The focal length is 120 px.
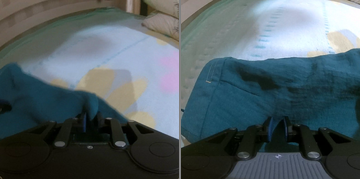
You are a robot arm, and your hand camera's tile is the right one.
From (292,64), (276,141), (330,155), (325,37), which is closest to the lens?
(330,155)

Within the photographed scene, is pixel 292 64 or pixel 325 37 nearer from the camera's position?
pixel 292 64

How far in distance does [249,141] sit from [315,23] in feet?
0.959

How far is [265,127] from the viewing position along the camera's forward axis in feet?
0.341

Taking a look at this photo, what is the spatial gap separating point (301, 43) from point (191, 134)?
23.3 cm

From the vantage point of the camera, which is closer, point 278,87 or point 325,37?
point 278,87

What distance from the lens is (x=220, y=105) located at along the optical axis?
14.3 centimetres

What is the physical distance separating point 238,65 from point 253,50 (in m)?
0.070

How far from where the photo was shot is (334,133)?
0.254 feet

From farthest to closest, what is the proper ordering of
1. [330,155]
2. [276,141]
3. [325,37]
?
[325,37] > [276,141] > [330,155]

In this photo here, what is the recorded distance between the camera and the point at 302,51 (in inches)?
7.79

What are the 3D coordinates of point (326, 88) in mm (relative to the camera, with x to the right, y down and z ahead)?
(70, -1, 139)

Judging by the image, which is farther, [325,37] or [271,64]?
[325,37]

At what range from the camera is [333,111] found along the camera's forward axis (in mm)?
134

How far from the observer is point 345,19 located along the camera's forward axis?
0.263 meters

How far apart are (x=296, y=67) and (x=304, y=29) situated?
142 millimetres

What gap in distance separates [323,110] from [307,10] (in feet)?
1.042

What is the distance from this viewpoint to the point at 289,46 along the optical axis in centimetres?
20.9

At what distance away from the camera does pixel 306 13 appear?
0.290 metres

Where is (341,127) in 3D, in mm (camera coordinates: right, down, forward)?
(88, 48, 125)

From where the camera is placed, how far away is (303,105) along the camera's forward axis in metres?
0.139

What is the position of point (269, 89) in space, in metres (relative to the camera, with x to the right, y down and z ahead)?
(-0.001, 0.000, 0.150)

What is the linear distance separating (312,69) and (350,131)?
0.098 m
